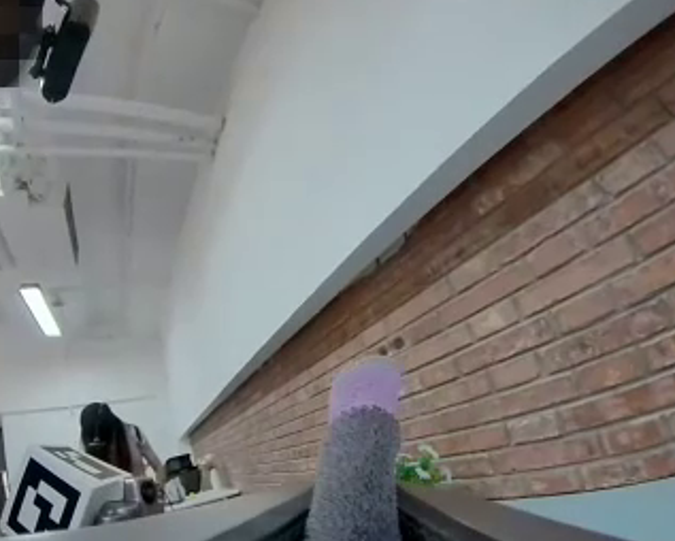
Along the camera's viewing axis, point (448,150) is fifty-nine centimetres out.
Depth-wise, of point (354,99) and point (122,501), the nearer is point (122,501).
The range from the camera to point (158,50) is one hundred sixty-three centimetres.
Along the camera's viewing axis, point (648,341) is thirty-eight centimetres out.
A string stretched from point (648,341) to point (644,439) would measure seventeen centimetres.
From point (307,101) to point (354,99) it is twenty-seven centimetres.
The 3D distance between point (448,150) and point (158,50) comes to one hundred ninety-five centimetres.
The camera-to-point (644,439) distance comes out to thirty-six centimetres.
